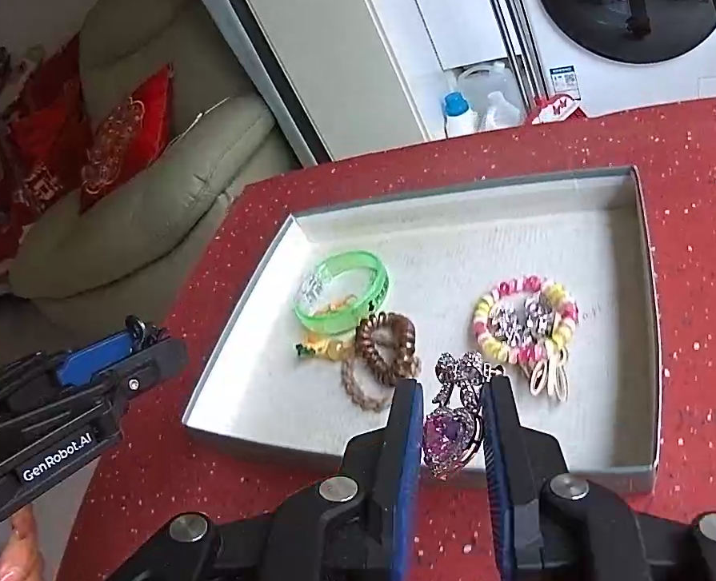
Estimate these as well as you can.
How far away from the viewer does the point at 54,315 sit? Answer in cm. That's 137.5 cm.
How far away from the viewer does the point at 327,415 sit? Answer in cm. Looks like 31.1 cm.
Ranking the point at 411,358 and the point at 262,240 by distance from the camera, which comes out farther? Looks like the point at 262,240.
